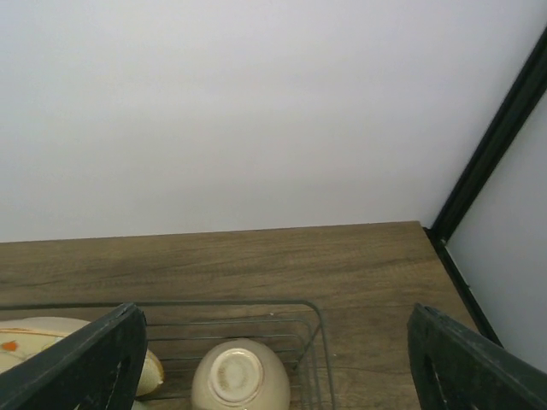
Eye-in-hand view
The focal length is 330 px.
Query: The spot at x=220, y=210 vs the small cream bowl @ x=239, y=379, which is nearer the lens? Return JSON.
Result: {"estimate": "small cream bowl @ x=239, y=379"}
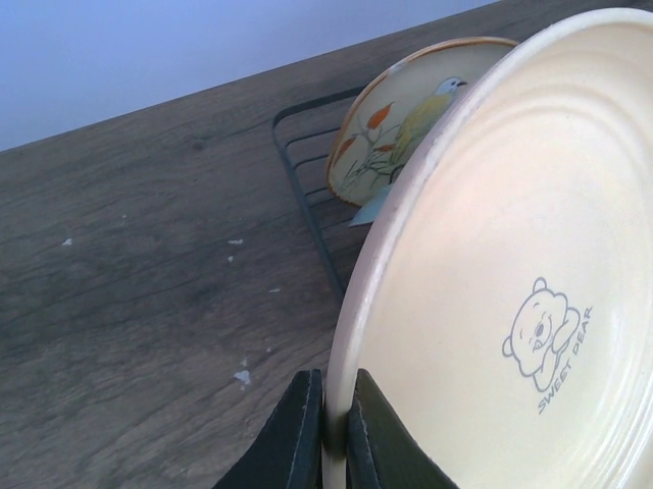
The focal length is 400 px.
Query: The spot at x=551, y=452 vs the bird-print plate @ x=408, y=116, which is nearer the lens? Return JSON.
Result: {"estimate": "spot at x=551, y=452"}
